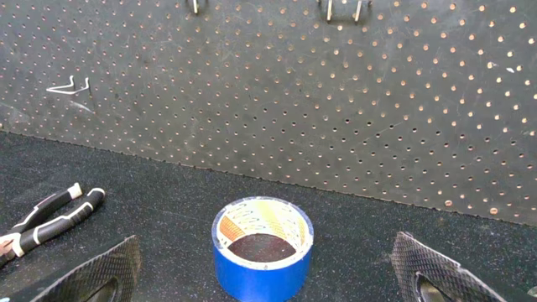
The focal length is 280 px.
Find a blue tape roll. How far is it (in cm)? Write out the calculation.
Position in the image: (256, 281)
Endpoints: (214, 248), (310, 248)
Span in pixels = 310 − 214 = 96 px
Actual span ≈ 8.2 cm
Distance from the camera = focal length × actual span / span in pixels = 280 × 8.2 / 96 = 23.9 cm
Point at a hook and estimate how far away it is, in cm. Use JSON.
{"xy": [53, 89], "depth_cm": 42.5}
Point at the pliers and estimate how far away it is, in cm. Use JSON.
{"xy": [28, 233], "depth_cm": 27.7}
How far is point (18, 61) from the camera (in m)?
0.419
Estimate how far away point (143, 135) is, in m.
0.422
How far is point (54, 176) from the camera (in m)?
0.385
